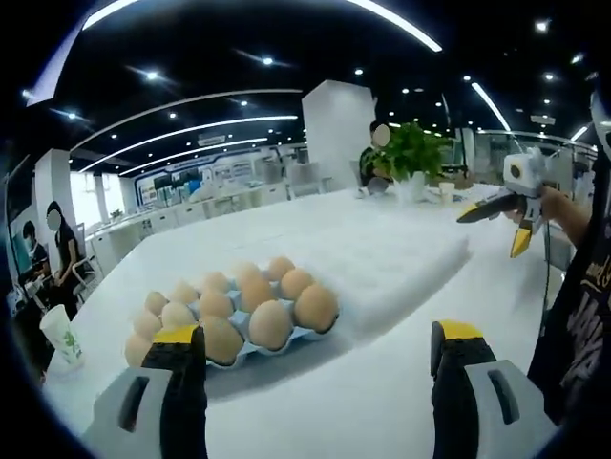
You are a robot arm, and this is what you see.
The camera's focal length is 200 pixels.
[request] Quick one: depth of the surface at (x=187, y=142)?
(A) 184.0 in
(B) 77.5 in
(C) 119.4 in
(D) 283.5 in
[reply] A
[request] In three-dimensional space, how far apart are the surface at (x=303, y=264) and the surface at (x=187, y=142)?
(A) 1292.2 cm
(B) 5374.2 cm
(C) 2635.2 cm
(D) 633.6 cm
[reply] D
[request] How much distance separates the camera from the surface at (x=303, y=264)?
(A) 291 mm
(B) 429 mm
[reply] A
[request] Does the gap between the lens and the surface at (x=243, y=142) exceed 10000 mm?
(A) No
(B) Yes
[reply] A
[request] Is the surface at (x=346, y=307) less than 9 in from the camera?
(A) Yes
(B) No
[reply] A
